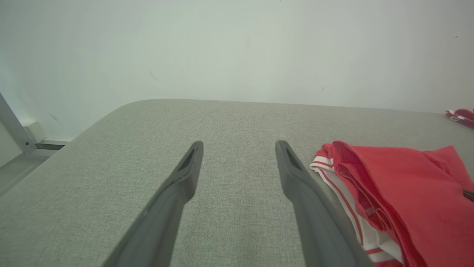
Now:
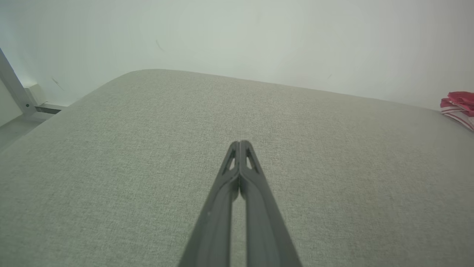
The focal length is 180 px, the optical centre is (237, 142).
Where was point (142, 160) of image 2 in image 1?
[133, 205]
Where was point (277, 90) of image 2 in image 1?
[270, 111]
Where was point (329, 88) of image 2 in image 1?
[324, 101]
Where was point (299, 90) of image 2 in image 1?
[292, 108]
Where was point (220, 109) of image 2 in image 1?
[214, 139]
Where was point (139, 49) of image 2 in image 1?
[133, 80]
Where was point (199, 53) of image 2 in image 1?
[192, 79]
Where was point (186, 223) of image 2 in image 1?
out of view
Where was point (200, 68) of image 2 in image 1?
[194, 93]
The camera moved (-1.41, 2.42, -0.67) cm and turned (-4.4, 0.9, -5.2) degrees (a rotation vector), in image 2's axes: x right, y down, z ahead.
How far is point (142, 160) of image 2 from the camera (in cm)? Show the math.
Same point in image 1: (133, 205)
Lens distortion: small
With the camera's turn undone = (133, 205) rotated by (4.4, -0.9, 5.2) degrees = (127, 181)
Parallax in y = 181 - 160 = 21 px
Pixels from centre = 181 - 142 = 39 px
Depth = (focal length · move down - pixels from centre · move ahead) / parallax = (180 · 2.42 - 39 · (-0.67)) / 21 = (435.6 - (-26.13)) / 21 = 461.73 / 21 = 22.0 cm
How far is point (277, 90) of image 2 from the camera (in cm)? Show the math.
Same point in image 1: (270, 111)
Lens distortion: small
With the camera's turn undone = (270, 111) rotated by (4.4, -0.9, 5.2) degrees = (271, 100)
Parallax in y = 100 - 90 = 10 px
Pixels from centre = 100 - 142 = -42 px
Depth = (focal length · move down - pixels from centre · move ahead) / parallax = (180 · 2.42 - (-42) · (-0.67)) / 10 = (435.6 - 28.14) / 10 = 407.46 / 10 = 40.7 cm
